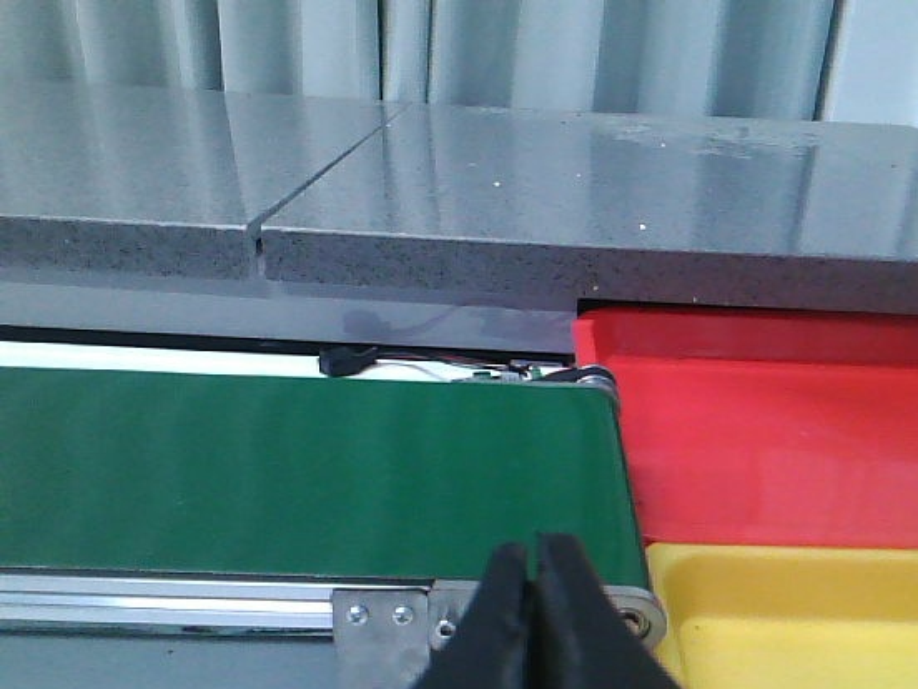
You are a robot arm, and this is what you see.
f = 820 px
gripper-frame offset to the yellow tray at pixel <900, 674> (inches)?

right 5.8 in / down 6.3 in / forward 7.0 in

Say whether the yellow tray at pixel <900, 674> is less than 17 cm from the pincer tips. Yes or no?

no

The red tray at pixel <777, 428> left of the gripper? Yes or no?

no

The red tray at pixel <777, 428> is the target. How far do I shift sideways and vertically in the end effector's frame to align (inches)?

right 5.9 in / down 5.4 in

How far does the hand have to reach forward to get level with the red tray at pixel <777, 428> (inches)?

~14.6 in

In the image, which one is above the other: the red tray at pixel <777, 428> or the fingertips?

the red tray at pixel <777, 428>

